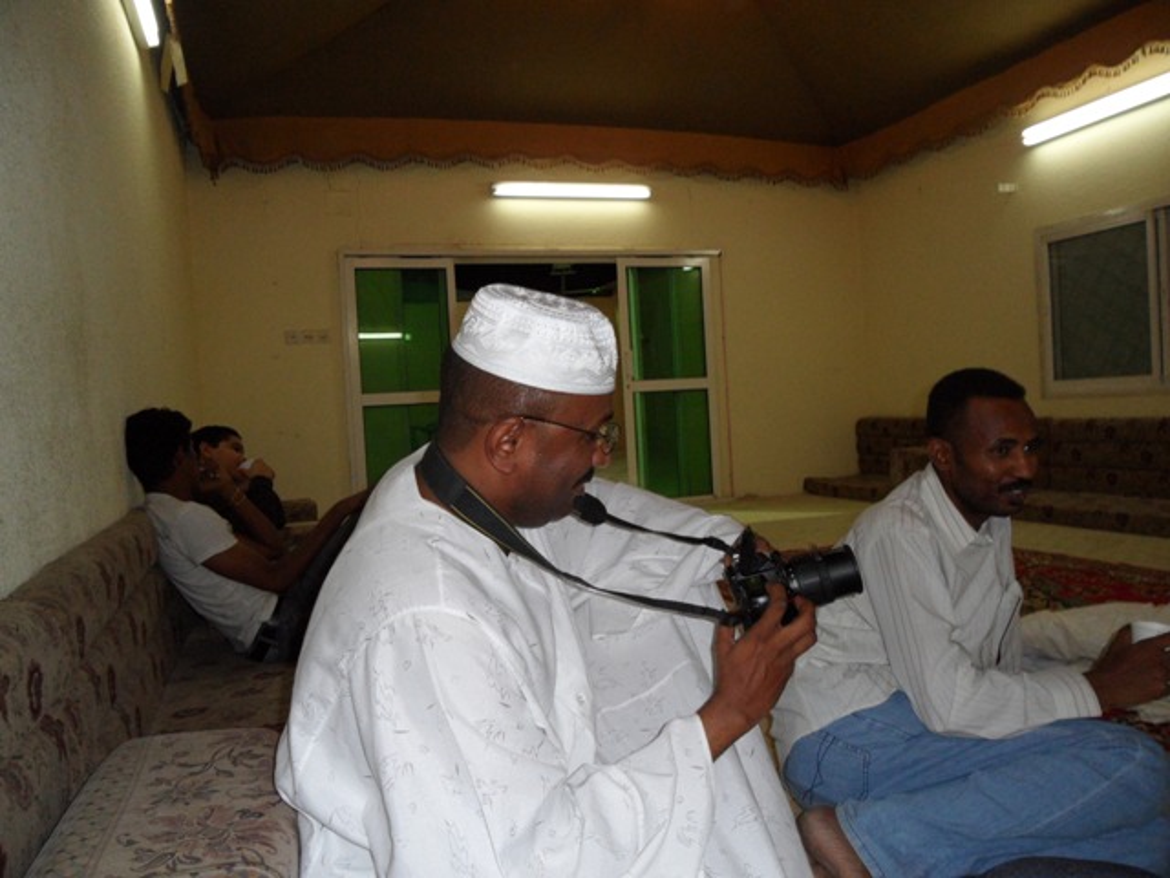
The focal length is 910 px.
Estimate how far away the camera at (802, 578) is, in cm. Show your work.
Endpoints: (725, 576), (862, 576)
Real span ≈ 16.8 cm
Span in pixels = 862 - 725 = 137 px
Depth = focal length · real span / span in pixels = 910 · 16.8 / 137 = 111.6 cm
